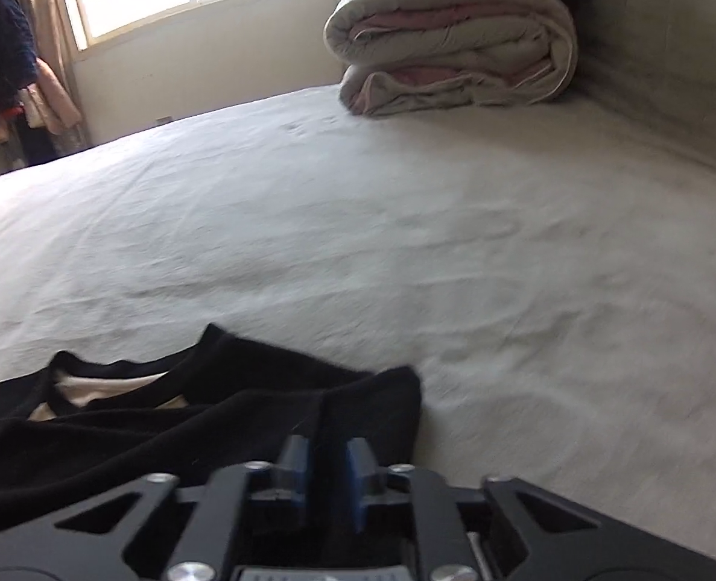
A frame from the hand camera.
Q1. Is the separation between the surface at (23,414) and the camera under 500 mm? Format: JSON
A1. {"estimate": true}

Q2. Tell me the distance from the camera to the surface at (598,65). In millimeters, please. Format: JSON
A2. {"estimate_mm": 754}

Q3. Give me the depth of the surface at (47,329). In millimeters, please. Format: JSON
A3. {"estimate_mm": 370}

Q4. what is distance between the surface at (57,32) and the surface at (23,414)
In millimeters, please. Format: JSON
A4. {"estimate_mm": 2601}

